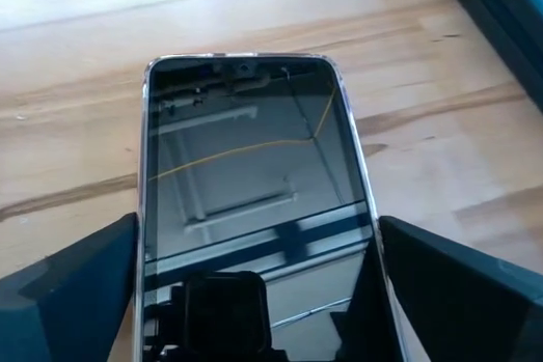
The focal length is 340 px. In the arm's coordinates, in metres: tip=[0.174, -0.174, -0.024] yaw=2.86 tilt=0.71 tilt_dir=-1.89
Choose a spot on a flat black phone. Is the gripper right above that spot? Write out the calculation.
Flat black phone: at (247, 166)
Where the gripper would land: (262, 232)
Offset right in the picture ≈ -0.005 m
Offset up in the picture ≈ 0.024 m
Picture right, in the arm's axes = (cos(yaw), sin(yaw)) = (cos(2.86), sin(2.86)) = (-0.961, 0.278)
Picture up, in the arm's axes = (-sin(yaw), cos(yaw)) = (-0.278, -0.961)
Move = offset right × picture right + offset up × picture up = -0.005 × (-0.961, 0.278) + 0.024 × (-0.278, -0.961) = (-0.002, -0.024) m
Target = tip + move = (0.174, -0.174) + (-0.002, -0.024) = (0.172, -0.198) m
Length of the move = √((-0.002)² + (-0.024)²) = 0.024 m
Lined up (within 0.02 m)? 0.024 ≥ 0.02, so no
